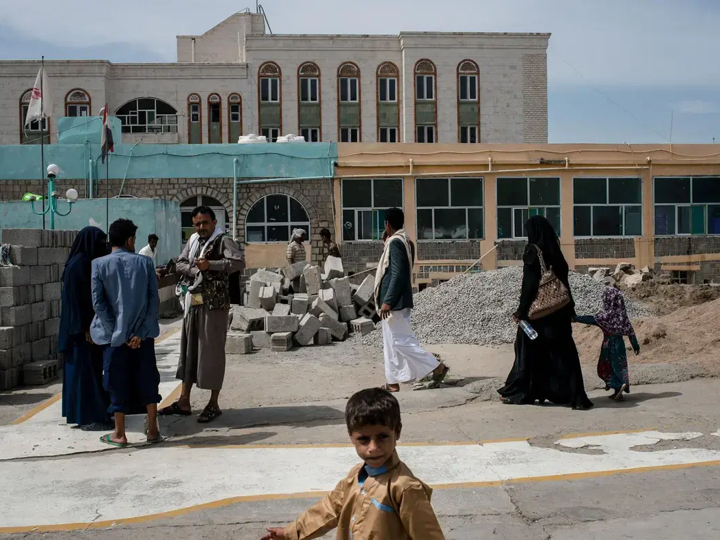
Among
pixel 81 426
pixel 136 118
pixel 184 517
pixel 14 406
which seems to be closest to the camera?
pixel 184 517

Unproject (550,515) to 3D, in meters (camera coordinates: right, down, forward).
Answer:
(1.00, 1.29, 4.18)

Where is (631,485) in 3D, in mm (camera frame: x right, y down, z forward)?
(1573, 1250, 4607)

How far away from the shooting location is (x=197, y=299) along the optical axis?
6493 millimetres

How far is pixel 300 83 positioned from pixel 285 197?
63.3 ft

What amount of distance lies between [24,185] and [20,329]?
1719 centimetres

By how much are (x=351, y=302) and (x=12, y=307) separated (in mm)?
6299

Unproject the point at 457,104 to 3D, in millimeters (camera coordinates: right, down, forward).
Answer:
(5205, -8854, 42668)

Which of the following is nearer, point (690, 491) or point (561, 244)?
point (690, 491)

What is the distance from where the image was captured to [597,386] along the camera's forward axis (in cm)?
784

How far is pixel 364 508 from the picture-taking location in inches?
108

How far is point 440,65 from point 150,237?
29106 millimetres

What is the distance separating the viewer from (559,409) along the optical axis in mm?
6646

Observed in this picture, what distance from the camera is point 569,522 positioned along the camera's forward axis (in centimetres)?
407

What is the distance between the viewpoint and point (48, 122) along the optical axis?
143ft

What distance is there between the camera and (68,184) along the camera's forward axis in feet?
79.0

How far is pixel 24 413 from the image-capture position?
23.4 ft

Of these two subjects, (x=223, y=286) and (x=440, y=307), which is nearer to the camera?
(x=223, y=286)

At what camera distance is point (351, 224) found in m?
24.2

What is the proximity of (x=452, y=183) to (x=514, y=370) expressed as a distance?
1746 centimetres

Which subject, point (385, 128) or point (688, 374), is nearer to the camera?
point (688, 374)

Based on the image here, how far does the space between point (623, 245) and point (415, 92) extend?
67.4 ft

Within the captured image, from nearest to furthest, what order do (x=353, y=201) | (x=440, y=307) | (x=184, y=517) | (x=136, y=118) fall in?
(x=184, y=517), (x=440, y=307), (x=353, y=201), (x=136, y=118)
